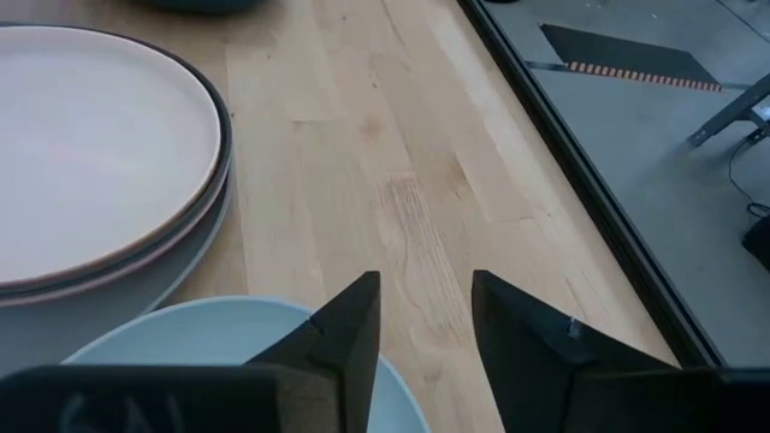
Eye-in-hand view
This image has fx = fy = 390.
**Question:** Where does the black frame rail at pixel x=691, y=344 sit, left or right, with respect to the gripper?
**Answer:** Going by the photo, right.

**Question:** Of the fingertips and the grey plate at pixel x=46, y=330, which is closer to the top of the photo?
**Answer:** The fingertips are closer to the top edge than the grey plate at pixel x=46, y=330.

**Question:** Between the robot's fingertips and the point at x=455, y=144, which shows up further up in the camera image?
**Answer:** In the camera image, the point at x=455, y=144 appears further up.

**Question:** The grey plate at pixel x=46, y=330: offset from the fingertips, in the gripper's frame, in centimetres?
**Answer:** Measured from the fingertips in the tool frame, the grey plate at pixel x=46, y=330 lies 17 centimetres to the left, 6 centimetres down and 6 centimetres forward.

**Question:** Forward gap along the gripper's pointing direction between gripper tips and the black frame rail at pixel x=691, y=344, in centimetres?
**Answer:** Around 14 centimetres forward.

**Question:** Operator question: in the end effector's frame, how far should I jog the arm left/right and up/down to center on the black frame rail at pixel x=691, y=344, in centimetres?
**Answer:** The gripper should go 22 centimetres to the right and 13 centimetres down.

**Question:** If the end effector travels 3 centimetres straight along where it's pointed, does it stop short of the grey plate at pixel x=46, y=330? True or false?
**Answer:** true

